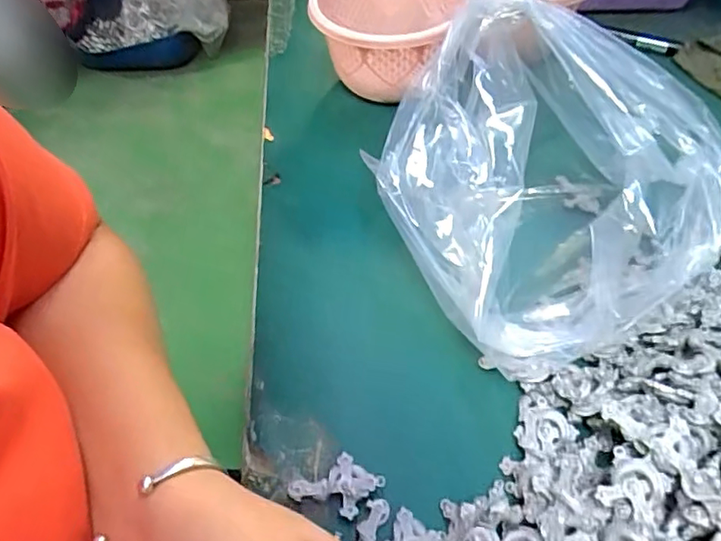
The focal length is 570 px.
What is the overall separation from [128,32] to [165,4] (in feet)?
0.641

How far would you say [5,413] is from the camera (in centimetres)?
19.9

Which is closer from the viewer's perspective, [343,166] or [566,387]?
[566,387]

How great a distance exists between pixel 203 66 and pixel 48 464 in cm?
197.3

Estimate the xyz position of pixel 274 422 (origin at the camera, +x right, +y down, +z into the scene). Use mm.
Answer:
(-53, 92, 350)

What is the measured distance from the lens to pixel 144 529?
21.5 centimetres

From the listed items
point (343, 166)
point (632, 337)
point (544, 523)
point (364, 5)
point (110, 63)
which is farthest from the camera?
point (110, 63)

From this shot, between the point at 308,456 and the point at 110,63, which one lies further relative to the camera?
the point at 110,63

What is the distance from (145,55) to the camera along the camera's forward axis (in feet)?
6.631

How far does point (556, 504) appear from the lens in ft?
0.923

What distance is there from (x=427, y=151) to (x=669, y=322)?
0.618 feet

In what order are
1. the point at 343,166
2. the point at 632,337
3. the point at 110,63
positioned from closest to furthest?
the point at 632,337 < the point at 343,166 < the point at 110,63

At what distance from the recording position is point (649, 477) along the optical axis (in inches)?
10.80

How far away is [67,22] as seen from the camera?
2.033 m

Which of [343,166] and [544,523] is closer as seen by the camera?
[544,523]

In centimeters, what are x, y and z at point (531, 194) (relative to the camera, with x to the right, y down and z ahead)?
(14.1, -6.3, 47.5)

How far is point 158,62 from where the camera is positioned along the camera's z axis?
2029 millimetres

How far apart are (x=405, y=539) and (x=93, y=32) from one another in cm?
223.3

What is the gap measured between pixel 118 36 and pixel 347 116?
1813 millimetres

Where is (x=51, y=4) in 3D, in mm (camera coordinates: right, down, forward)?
(-1087, -938, 1978)

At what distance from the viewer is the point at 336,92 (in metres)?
0.591

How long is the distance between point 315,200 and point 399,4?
23.7 cm

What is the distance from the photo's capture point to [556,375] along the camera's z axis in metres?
0.349
